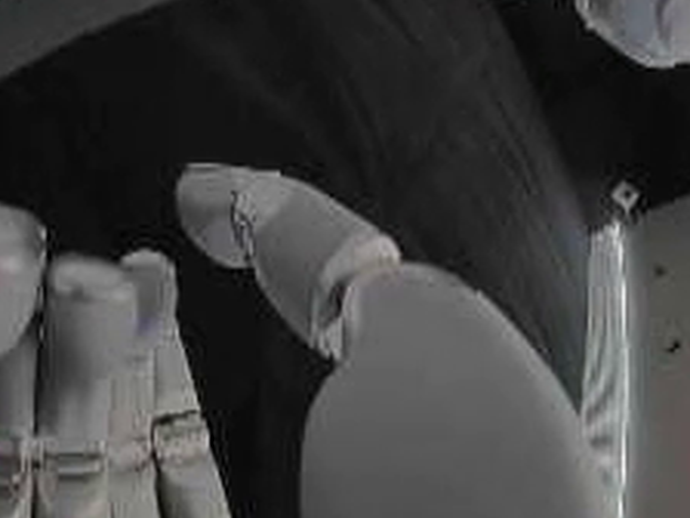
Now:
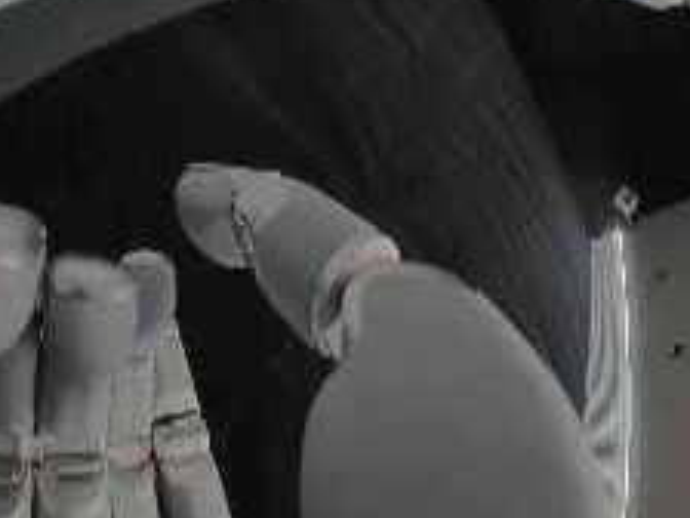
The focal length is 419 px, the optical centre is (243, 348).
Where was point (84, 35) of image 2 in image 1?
[80, 18]
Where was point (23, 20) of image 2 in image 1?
[17, 1]
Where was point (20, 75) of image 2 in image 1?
[14, 58]
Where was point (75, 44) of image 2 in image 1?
[71, 27]
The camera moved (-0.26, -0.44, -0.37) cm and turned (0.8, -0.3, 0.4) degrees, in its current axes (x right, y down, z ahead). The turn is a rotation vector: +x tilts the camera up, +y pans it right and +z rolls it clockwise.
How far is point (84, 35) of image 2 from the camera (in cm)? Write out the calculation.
Match in image 1: (80, 18)
Lens distortion: too large to triangulate
Depth ~ 30.0 cm
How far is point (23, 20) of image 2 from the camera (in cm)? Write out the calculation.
Match in image 1: (17, 1)
Lens distortion: too large to triangulate
Depth ~ 22.9 cm
